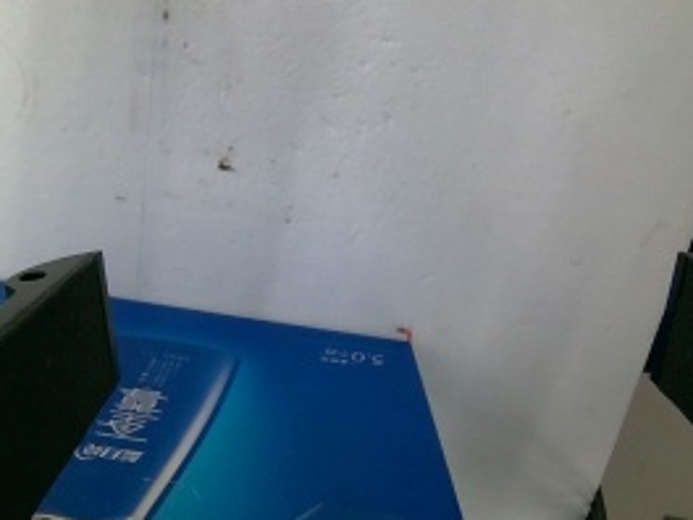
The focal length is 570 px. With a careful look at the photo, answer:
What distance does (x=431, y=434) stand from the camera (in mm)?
240

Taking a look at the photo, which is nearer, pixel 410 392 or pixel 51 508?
pixel 51 508

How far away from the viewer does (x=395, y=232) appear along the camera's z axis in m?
0.307

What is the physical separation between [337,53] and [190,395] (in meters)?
0.174

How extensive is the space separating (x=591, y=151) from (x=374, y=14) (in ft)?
0.433

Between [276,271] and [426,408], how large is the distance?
109mm

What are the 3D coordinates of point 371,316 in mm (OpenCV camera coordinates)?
(14, 32, 322)

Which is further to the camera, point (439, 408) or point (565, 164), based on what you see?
point (439, 408)

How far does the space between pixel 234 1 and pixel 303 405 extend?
0.190 m

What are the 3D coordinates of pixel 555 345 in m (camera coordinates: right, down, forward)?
(0.121, 0.050, 0.333)

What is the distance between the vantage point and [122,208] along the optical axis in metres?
0.298

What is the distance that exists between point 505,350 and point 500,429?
0.054 m

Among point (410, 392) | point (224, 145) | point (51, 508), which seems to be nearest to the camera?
point (51, 508)

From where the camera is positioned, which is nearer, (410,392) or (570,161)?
(410,392)

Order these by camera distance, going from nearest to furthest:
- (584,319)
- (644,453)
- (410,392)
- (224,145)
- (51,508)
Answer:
(51,508) < (410,392) < (224,145) < (584,319) < (644,453)

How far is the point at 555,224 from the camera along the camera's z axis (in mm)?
310

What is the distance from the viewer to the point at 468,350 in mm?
331

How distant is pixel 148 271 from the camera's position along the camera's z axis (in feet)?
1.013

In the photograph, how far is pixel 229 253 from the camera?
0.307 m

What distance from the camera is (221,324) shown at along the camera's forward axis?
30.4 cm

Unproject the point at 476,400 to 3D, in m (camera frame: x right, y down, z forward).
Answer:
(0.077, 0.084, 0.341)

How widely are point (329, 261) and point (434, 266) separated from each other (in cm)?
5.8

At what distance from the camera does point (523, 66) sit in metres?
0.285
